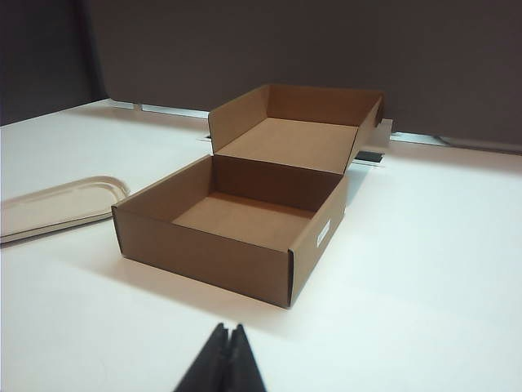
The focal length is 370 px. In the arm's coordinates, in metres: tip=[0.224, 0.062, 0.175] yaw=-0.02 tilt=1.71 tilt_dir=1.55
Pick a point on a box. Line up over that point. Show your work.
Box: pixel (243, 220)
Where the gripper would land: below the image
Offset right in the image ≈ -0.027 m
Offset up in the image ≈ 0.347 m
Image right, in the arm's axes = (cos(yaw), sin(yaw)) = (cos(-0.02), sin(-0.02)) = (1.000, -0.020)
Image up, in the arm's axes = (-sin(yaw), cos(yaw)) = (0.020, 1.000)
Move = offset right · image right + offset up · image up = -0.027 · (1.000, -0.020) + 0.347 · (0.020, 1.000) = (-0.020, 0.348) m
Target = tip + move = (0.224, 0.062) + (-0.020, 0.348) = (0.204, 0.410) m
Length of the move = √((-0.020)² + 0.348²) = 0.349 m
Lined up before the move (within 0.02 m)? 0.349 ≥ 0.02, so no
